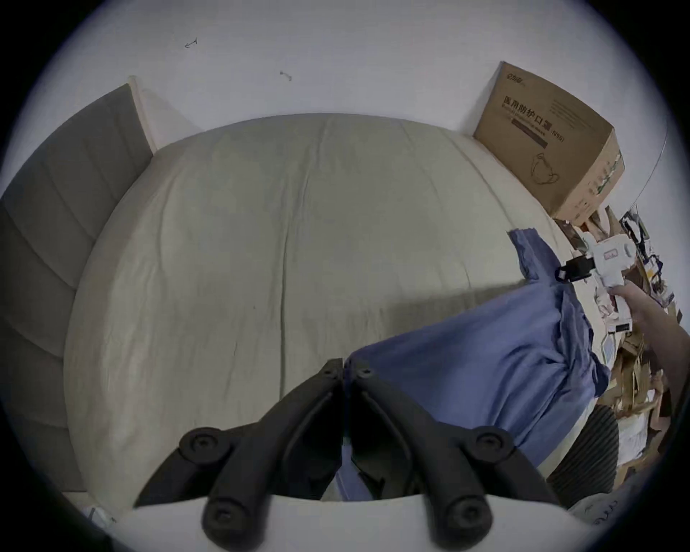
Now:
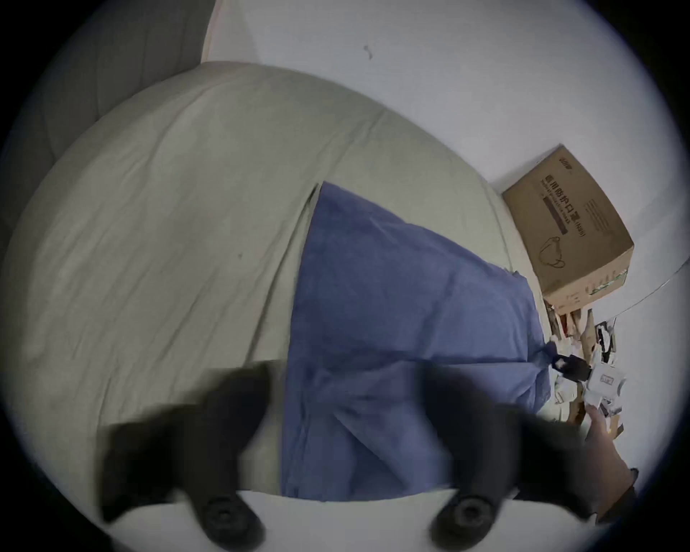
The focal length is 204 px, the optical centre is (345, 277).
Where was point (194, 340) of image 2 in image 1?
[244, 376]
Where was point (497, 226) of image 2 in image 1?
[476, 172]
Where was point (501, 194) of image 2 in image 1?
[473, 135]
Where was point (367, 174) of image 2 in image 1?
[327, 194]
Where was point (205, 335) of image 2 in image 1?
[249, 370]
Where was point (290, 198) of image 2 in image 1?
[272, 249]
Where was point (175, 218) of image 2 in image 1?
[199, 300]
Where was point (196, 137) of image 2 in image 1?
[183, 230]
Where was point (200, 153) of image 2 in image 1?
[193, 243]
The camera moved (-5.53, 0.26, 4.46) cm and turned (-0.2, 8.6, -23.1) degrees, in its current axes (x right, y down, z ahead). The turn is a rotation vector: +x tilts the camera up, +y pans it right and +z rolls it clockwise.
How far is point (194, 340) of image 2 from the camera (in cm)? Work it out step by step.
Same point in image 1: (244, 376)
Lens distortion: too large to triangulate
Depth ~ 12.0 cm
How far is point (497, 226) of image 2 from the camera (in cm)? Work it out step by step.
Same point in image 1: (476, 172)
Lens distortion: too large to triangulate
Depth ~ 51.4 cm
